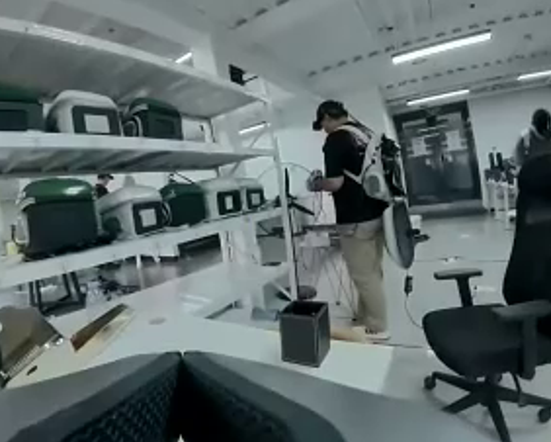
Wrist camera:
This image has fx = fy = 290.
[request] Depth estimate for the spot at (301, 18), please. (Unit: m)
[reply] 2.4 metres.
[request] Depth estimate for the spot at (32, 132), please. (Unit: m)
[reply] 0.7 metres.
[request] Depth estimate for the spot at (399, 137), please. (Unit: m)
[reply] 5.5 metres.
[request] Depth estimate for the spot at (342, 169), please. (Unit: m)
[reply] 2.0 metres.
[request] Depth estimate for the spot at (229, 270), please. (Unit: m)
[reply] 2.1 metres.
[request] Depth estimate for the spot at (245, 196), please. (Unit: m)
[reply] 1.9 metres.
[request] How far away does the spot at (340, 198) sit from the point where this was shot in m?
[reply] 2.0 metres.
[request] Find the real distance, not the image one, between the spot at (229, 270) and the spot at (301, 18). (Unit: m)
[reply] 2.3 metres.
